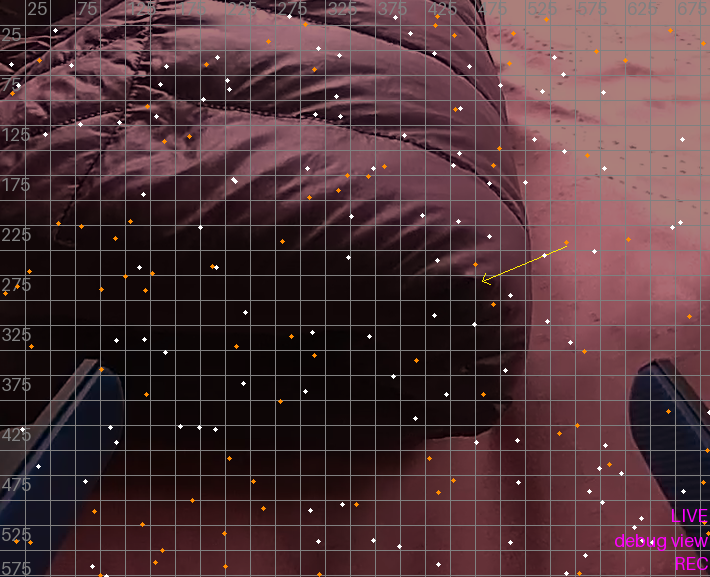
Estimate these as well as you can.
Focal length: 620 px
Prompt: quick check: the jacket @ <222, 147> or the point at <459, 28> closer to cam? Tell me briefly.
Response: Of the jacket @ <222, 147> and the point at <459, 28>, nearest the camera position is the jacket @ <222, 147>.

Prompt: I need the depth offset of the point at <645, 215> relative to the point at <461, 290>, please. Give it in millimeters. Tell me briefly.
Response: Depth-wise, the point at <645, 215> exceeds the point at <461, 290> by 102 millimeters.

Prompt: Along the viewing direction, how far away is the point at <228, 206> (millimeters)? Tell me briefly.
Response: The z-distance from the camera to the point at <228, 206> is 124 millimeters.

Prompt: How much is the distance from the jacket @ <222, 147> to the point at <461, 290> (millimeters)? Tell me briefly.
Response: Measured in 3D, the distance from the jacket @ <222, 147> to the point at <461, 290> is 63 millimeters.

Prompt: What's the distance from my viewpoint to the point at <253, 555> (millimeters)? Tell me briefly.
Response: The point at <253, 555> appears at a camera distance of 168 millimeters.

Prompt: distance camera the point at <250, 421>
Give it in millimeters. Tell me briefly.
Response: The camera is separated from the point at <250, 421> by 174 millimeters.

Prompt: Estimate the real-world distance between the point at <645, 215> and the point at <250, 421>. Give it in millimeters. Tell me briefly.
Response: The point at <645, 215> and the point at <250, 421> sit about 181 millimeters from each other.

